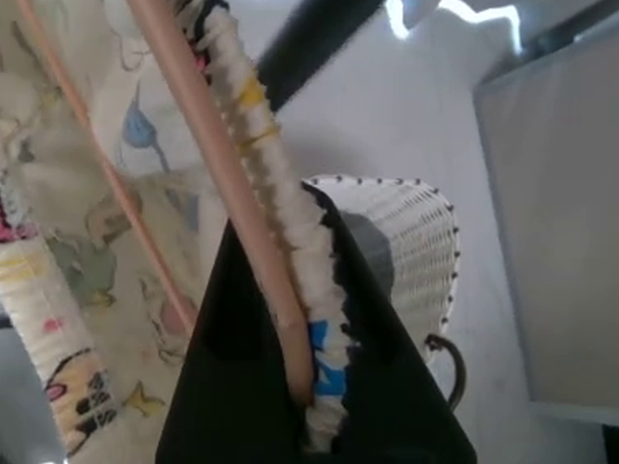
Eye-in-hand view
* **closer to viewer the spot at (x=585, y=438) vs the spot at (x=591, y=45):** the spot at (x=591, y=45)
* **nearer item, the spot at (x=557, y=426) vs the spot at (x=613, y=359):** the spot at (x=613, y=359)
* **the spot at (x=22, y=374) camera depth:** 0.94 m
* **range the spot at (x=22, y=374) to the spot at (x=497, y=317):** 1.07 m
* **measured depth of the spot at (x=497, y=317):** 1.36 m
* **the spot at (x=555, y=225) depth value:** 1.28 m
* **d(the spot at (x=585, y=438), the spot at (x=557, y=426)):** 0.09 m
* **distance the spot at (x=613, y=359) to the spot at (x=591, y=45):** 0.65 m
